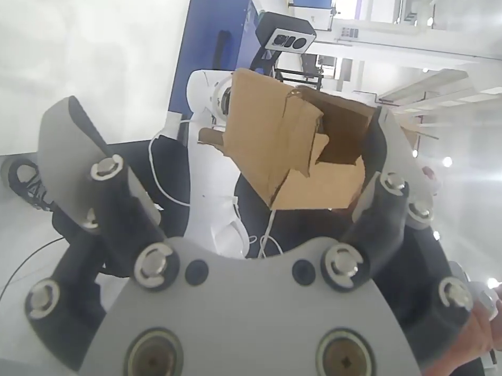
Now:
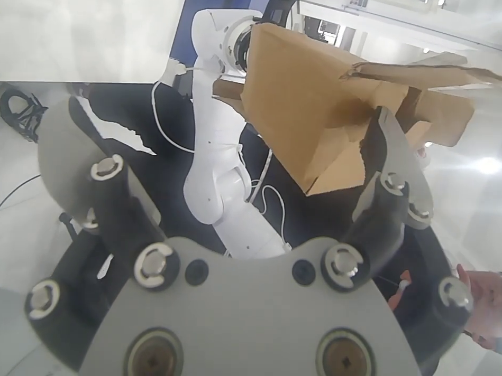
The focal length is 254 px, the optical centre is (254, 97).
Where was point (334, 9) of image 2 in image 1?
[327, 43]
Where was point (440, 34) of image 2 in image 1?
[435, 53]
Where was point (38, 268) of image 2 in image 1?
hidden
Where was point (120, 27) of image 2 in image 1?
[119, 92]
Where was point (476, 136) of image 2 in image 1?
[494, 149]
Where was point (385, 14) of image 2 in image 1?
[378, 41]
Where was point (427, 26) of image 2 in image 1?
[421, 46]
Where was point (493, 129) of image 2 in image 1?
out of view
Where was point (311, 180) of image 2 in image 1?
moved
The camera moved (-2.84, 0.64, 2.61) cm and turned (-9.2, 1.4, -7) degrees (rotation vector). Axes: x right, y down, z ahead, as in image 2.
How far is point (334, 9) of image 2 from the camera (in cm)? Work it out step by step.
Match in image 1: (327, 43)
Lens distortion: small
Corrected for the turn = (327, 43) rotated by (9.2, -1.4, 7) degrees = (332, 9)
Disparity in x = 332 - 334 = -2 px, too small to triangulate
Estimated depth ≈ 606.4 cm
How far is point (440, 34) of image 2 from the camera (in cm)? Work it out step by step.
Match in image 1: (435, 53)
Lens distortion: too large to triangulate
Estimated depth ≈ 544.1 cm
